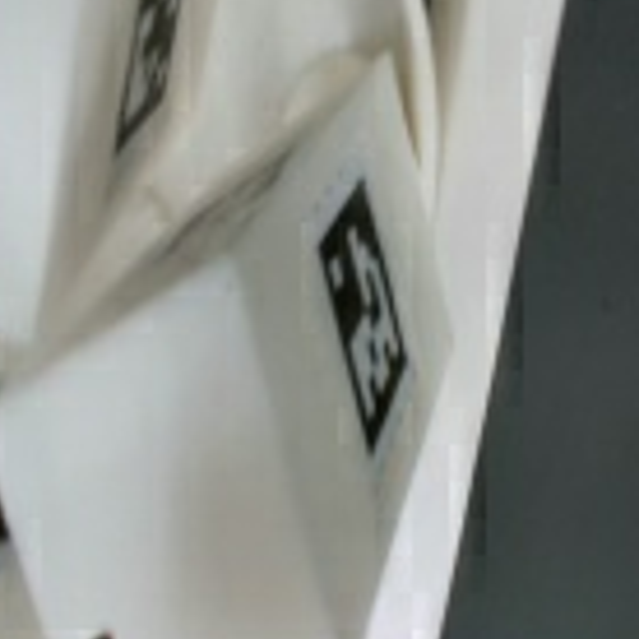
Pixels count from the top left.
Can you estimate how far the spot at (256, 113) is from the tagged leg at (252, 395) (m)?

0.094

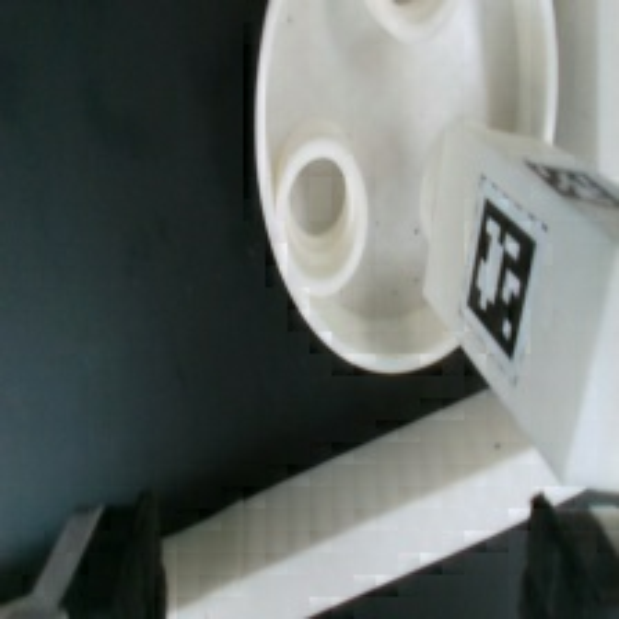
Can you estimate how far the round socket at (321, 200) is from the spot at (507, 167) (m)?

0.071

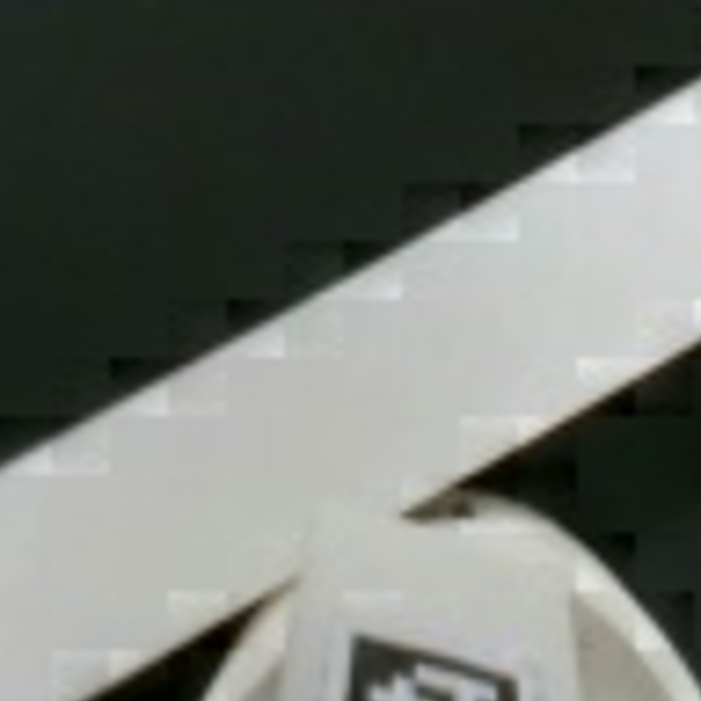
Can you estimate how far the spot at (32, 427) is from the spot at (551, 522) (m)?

0.083

